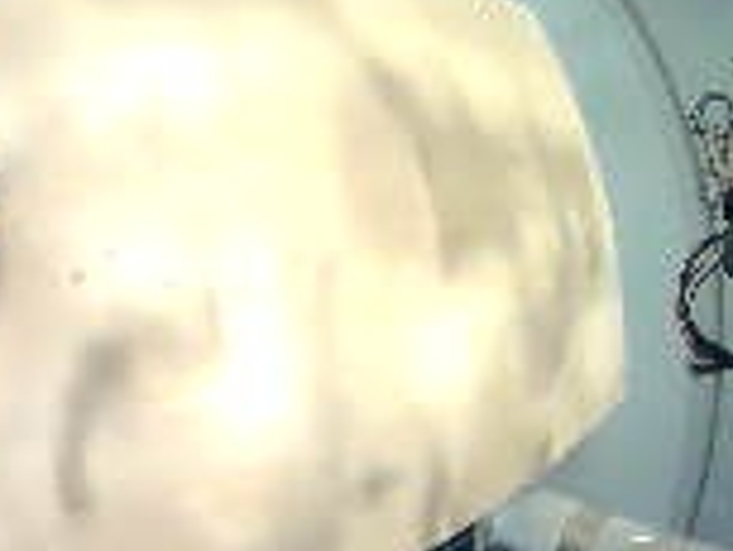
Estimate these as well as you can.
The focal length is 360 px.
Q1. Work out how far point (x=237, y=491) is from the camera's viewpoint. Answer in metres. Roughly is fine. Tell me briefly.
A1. Depth: 0.23 meters.

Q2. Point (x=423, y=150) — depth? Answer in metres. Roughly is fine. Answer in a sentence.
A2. It's about 0.39 meters away.

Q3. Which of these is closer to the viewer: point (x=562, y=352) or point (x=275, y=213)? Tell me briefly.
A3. Should be point (x=275, y=213).

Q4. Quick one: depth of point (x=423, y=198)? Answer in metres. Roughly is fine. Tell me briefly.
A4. About 0.38 meters from the camera.

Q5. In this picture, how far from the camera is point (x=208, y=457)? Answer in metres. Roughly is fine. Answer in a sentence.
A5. Its depth is about 0.23 meters.

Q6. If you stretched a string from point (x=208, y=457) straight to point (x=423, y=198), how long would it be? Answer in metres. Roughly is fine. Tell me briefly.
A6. Roughly 0.32 meters in a straight line.

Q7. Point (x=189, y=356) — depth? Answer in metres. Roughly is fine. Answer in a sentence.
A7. It's 0.23 meters away.

